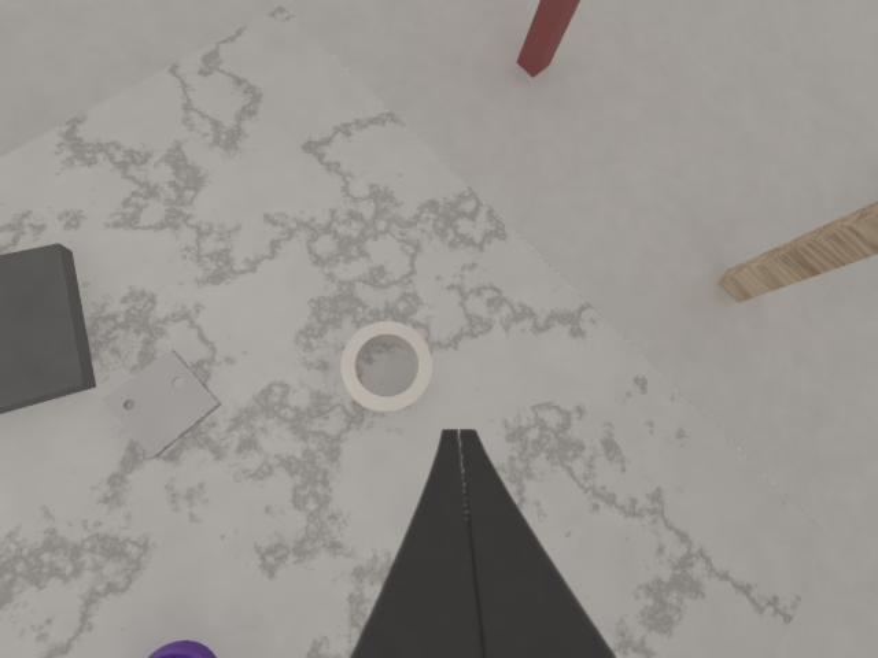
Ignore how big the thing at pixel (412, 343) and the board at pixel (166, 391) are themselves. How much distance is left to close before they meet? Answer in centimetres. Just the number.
14.7
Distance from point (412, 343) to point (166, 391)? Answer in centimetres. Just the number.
29.2
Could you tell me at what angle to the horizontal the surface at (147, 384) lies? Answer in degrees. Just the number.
0
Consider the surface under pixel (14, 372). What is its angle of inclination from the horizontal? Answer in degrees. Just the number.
0
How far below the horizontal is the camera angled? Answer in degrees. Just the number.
73
